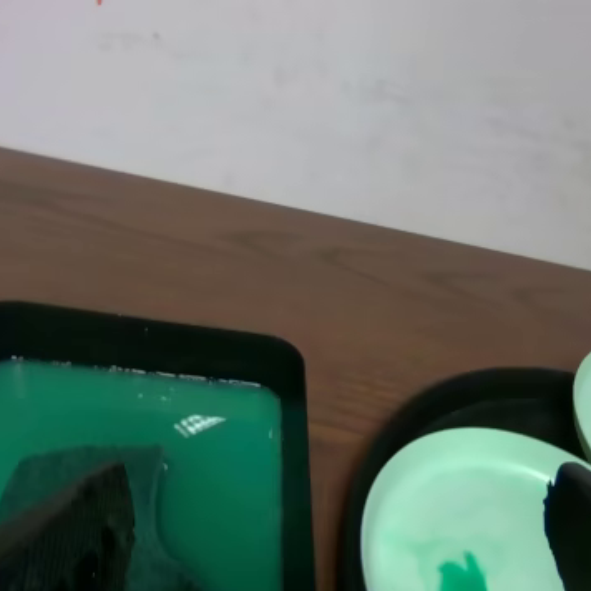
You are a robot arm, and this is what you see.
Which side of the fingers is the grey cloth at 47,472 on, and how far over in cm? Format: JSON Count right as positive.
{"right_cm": -12.7}

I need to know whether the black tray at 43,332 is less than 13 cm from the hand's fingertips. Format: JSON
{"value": false}

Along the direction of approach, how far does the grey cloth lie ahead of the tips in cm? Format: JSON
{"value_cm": 10.5}

